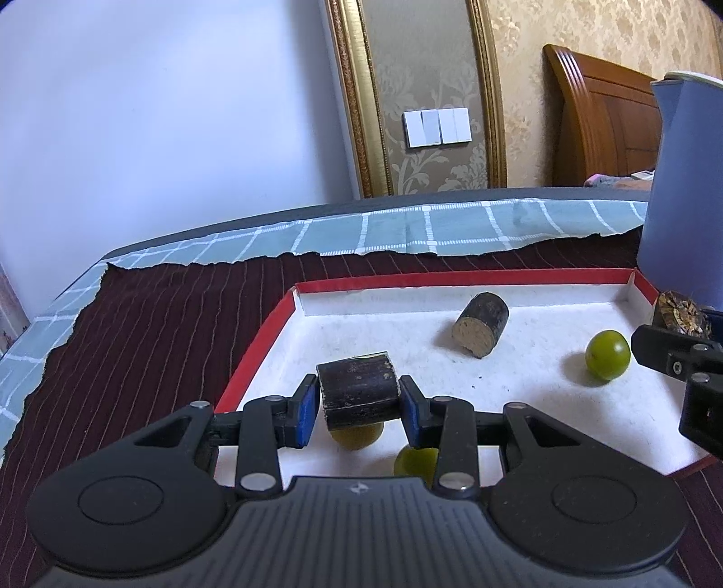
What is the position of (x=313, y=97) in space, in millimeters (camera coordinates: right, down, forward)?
(-108, -497, 721)

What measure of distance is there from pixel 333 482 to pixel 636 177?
48.56 inches

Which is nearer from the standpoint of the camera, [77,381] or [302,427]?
[302,427]

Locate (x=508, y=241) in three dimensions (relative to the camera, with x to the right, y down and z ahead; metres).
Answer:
(0.182, -0.071, 0.380)

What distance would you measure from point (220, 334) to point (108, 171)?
775mm

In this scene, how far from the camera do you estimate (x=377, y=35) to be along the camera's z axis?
0.599 metres

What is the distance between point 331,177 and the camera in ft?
2.743

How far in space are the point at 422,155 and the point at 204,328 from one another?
66.1 cm

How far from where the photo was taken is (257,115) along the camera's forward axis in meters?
0.721

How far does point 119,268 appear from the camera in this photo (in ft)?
1.596

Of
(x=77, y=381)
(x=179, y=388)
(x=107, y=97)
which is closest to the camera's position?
(x=179, y=388)

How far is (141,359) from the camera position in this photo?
0.292m

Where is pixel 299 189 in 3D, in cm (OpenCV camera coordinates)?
(-15.0, -28.7, 83.9)

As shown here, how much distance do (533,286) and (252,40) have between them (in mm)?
820

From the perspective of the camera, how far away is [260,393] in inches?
8.62

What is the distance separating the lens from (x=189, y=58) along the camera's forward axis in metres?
0.603

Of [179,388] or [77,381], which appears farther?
[77,381]

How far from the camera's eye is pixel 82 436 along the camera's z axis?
0.208m

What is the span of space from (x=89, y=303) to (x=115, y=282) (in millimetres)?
59

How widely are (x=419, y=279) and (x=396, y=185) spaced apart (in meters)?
0.582

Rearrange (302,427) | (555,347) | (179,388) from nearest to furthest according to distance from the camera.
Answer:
(302,427)
(555,347)
(179,388)

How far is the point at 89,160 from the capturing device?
0.660 metres

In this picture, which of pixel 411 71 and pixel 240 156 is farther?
pixel 240 156
